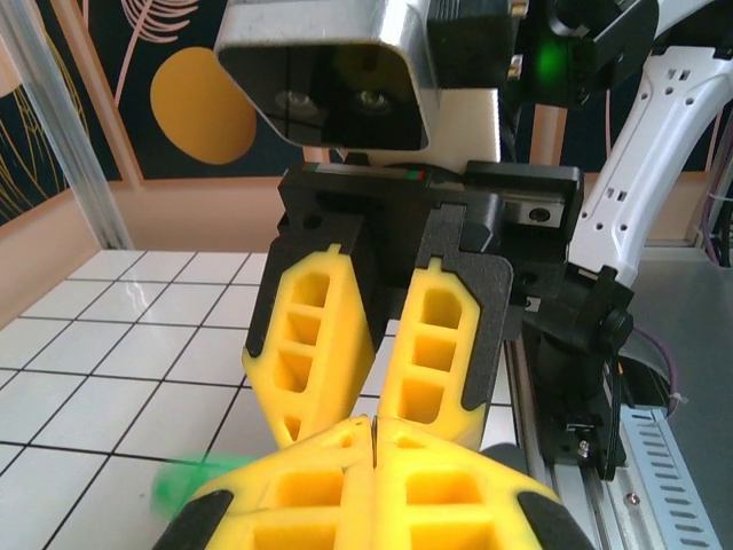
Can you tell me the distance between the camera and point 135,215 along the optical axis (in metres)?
0.86

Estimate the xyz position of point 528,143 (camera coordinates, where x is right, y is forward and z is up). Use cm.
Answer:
(24.0, 65.9, 19.5)

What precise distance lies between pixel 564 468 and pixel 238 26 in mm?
434

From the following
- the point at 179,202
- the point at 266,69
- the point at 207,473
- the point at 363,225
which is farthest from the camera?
the point at 179,202

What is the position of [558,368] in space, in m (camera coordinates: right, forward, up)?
(0.186, 0.432, -0.087)

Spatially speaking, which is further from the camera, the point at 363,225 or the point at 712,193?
the point at 712,193

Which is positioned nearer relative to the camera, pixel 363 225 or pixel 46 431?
pixel 363 225

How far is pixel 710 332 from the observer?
1.723 feet

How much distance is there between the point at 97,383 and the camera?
53.9 centimetres

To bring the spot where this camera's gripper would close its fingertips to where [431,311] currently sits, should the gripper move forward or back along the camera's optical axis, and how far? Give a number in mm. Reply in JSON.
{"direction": "forward", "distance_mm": 30}

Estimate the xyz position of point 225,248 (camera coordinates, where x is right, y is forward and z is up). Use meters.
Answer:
(-0.262, 0.851, 0.055)

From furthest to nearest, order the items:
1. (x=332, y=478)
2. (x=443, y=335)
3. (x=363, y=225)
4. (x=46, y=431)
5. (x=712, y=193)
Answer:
(x=712, y=193) > (x=46, y=431) > (x=363, y=225) > (x=443, y=335) > (x=332, y=478)

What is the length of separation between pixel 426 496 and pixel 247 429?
0.43 meters

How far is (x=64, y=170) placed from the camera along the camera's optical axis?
78.4cm

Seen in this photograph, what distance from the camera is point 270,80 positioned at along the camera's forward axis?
0.317 feet

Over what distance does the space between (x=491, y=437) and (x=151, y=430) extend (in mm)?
350

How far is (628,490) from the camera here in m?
0.38

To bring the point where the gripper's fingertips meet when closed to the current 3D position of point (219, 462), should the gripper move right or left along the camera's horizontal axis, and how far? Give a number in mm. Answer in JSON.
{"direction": "left", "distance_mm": 142}

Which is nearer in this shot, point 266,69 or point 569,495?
point 266,69

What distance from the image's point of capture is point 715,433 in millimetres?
419

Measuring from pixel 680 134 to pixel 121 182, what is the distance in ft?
2.75

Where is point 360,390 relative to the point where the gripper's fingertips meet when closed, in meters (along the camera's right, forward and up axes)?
(-0.003, 0.059, -0.004)

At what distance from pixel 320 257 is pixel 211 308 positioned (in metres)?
0.56

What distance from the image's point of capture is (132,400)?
0.51 meters

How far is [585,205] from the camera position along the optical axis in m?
0.40

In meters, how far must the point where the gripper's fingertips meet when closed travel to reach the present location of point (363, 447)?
0.02

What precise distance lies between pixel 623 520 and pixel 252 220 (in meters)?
0.68
